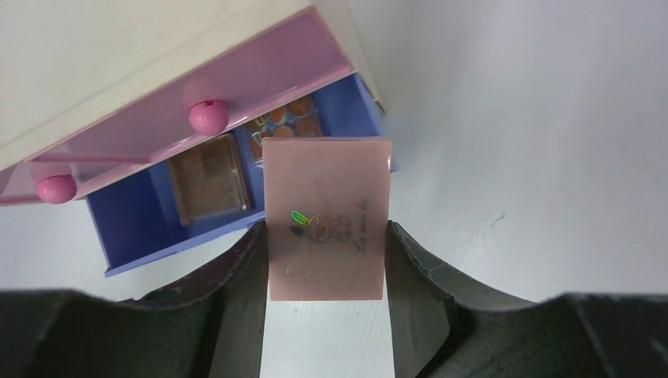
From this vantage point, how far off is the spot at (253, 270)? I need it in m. 0.095
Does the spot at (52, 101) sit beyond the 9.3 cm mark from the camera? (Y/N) Y
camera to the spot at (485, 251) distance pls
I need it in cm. 32.6
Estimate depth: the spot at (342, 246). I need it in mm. 149
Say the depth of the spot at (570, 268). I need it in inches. 12.1
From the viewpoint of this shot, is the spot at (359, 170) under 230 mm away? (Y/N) Y
